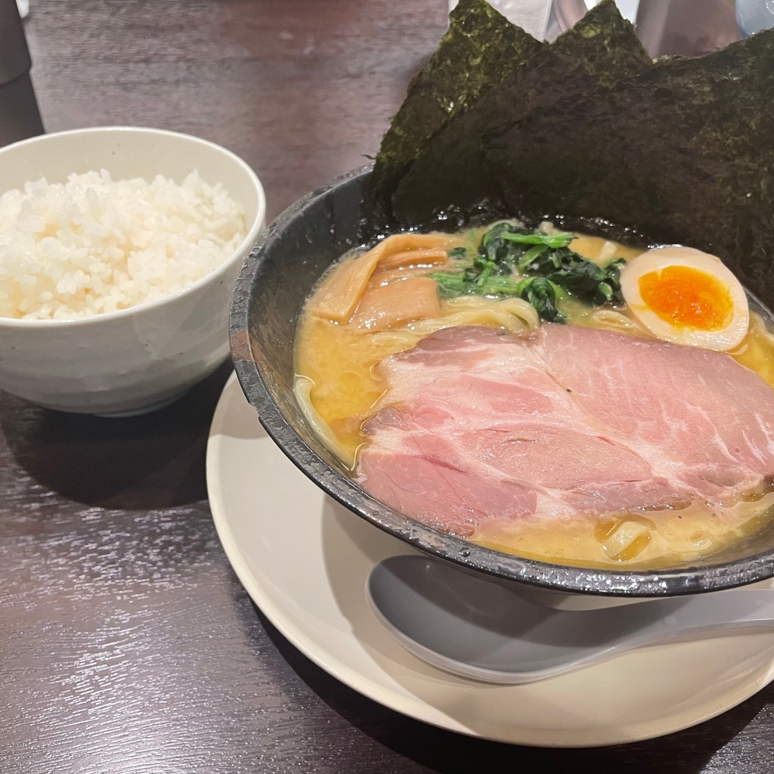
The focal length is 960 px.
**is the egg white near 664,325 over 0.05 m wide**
No

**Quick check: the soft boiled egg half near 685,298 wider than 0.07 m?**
No

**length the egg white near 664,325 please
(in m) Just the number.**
0.049

